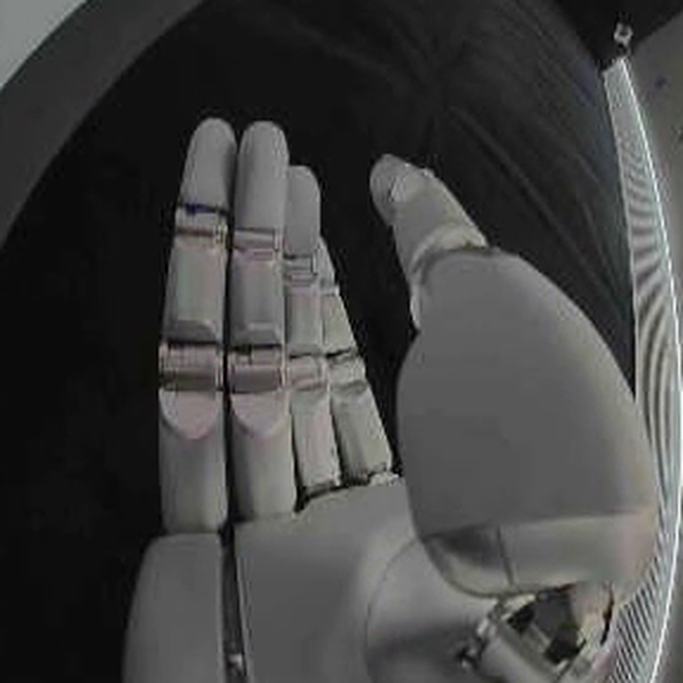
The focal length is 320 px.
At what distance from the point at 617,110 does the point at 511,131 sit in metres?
1.515

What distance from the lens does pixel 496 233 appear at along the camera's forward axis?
2.362 feet

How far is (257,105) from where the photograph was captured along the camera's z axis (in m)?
0.518

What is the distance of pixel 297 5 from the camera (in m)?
0.594

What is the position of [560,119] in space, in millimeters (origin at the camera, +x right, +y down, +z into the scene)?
(912, -747, 997)

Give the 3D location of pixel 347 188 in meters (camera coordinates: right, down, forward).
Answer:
(0.007, -0.231, 0.576)

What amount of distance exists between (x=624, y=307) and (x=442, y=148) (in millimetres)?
942

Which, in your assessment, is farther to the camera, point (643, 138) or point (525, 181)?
point (643, 138)

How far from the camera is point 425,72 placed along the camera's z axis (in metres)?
0.725

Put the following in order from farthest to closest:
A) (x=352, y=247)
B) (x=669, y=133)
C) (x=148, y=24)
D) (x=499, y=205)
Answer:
1. (x=669, y=133)
2. (x=499, y=205)
3. (x=352, y=247)
4. (x=148, y=24)

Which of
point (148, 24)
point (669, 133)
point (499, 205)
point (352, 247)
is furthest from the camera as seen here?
point (669, 133)

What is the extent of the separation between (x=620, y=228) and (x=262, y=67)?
4.941 feet

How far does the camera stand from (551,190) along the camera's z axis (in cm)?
86.2

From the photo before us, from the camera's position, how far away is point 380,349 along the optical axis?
0.549 meters

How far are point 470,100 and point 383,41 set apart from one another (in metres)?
0.302

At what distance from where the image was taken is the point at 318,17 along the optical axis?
61.5 cm

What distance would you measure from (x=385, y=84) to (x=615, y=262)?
3.545ft

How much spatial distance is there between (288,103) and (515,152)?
27.98 inches

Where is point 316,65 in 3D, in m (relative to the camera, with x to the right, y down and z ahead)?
(-0.071, -0.475, 0.591)

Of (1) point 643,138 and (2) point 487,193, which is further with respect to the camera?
(1) point 643,138

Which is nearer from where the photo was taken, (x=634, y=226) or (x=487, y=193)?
(x=487, y=193)

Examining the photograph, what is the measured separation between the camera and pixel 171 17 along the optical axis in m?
0.236

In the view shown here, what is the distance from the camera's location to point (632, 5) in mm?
1148
